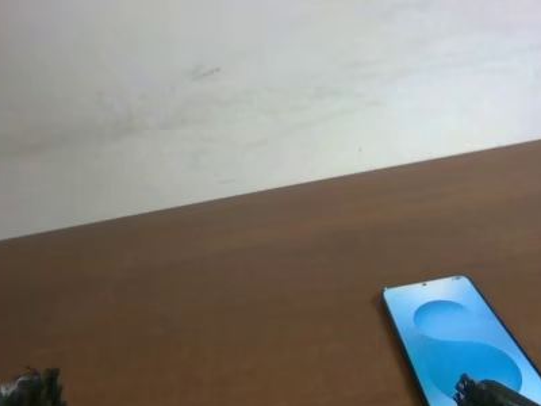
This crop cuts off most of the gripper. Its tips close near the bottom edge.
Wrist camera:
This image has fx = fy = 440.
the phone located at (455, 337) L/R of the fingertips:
Right
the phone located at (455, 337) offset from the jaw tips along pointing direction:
7.3 in
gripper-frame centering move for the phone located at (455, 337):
Right: 5.3 in, down: 5.0 in
